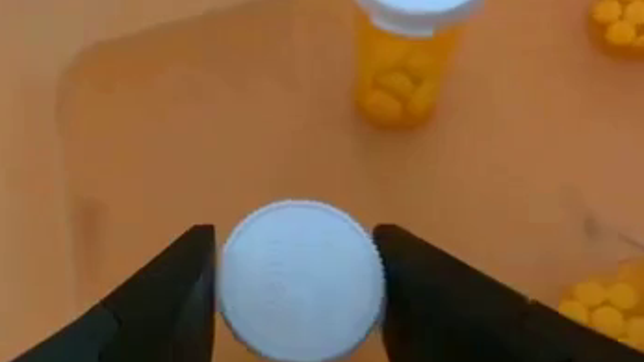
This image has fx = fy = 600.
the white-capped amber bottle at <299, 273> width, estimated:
1.0 inches.
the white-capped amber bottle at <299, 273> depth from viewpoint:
3.6 inches.
